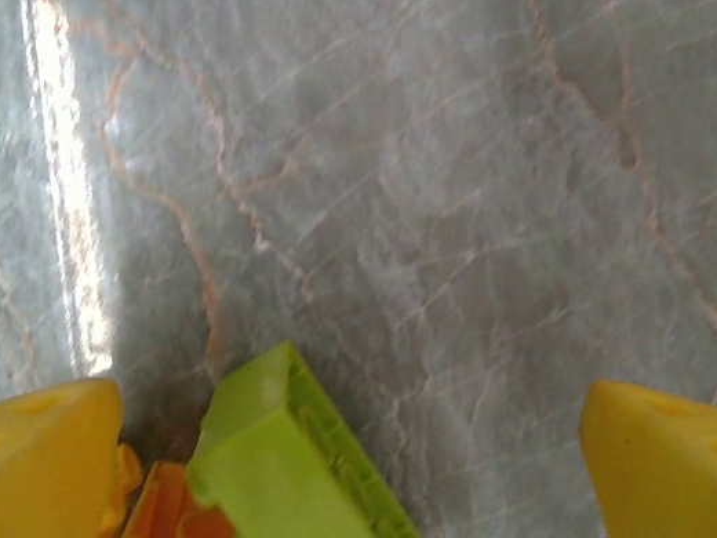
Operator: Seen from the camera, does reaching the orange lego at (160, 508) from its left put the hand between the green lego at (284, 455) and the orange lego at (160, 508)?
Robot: no
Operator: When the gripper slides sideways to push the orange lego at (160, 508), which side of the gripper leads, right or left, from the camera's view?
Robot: left
